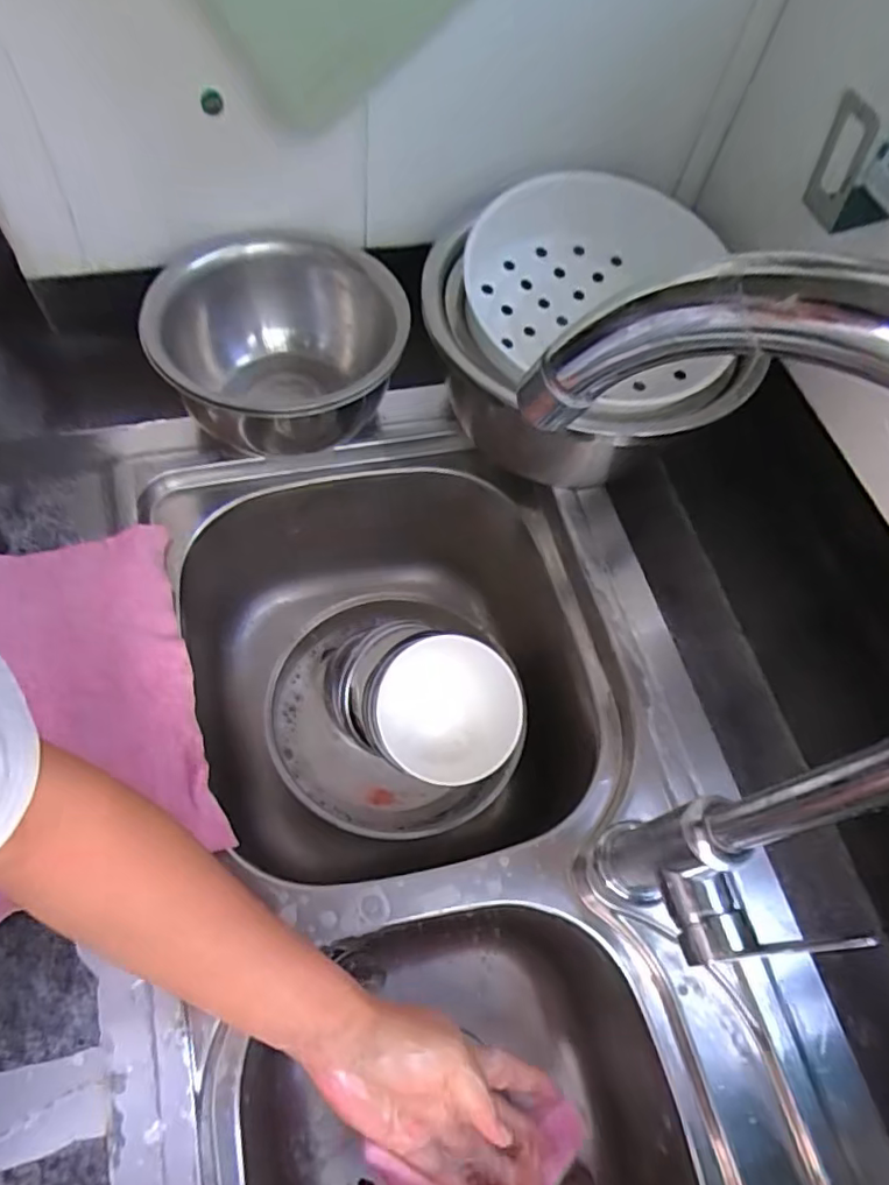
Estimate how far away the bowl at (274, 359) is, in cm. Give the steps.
Endpoints: (138, 334), (410, 334)
Real size ≈ 23.4 cm
Size in pixels = 410 - 138 = 272 px
Focal length ≈ 660 px
Distance = focal length * real size / size in pixels = 660 * 23.4 / 272 = 56.8 cm
